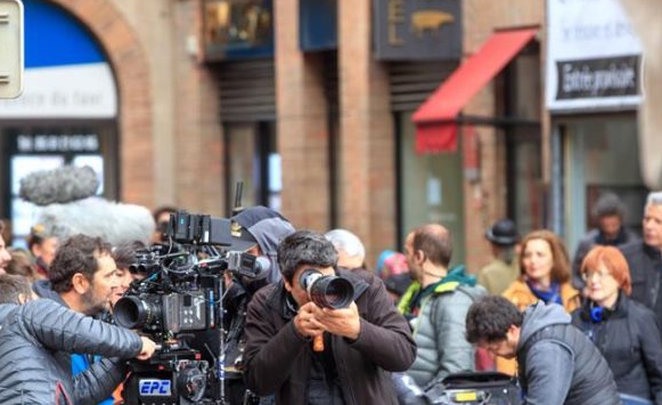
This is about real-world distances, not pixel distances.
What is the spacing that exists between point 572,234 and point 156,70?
33.1 feet

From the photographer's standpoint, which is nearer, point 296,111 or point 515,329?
point 515,329

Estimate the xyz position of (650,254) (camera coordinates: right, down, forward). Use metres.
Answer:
(2.07, 0.34, 22.43)

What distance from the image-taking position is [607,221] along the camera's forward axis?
24545mm

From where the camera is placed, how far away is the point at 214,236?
1423 centimetres

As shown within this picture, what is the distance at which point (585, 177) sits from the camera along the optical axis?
35.7 meters

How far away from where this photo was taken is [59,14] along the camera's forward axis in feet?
143

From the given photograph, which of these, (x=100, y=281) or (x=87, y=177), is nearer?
(x=100, y=281)

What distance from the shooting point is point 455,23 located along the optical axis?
1442 inches

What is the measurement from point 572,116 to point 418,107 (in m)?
4.32

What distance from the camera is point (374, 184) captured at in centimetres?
3958

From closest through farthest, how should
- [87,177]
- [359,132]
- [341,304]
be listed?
1. [341,304]
2. [87,177]
3. [359,132]

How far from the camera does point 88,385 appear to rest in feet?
45.5

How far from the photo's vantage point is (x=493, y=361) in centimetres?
2083

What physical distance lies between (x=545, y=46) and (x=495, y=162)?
1.89 meters

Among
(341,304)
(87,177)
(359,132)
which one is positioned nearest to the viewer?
(341,304)

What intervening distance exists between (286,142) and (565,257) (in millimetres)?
20783

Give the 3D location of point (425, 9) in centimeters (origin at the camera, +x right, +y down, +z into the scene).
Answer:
(100, -203, 3645)

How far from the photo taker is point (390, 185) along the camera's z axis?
3975 centimetres

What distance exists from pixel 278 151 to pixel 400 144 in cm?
276

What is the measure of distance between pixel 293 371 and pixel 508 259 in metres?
12.2

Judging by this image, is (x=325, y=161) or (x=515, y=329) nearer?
(x=515, y=329)

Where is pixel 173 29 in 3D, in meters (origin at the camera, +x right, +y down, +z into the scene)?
(-2.03, -2.24, 44.68)
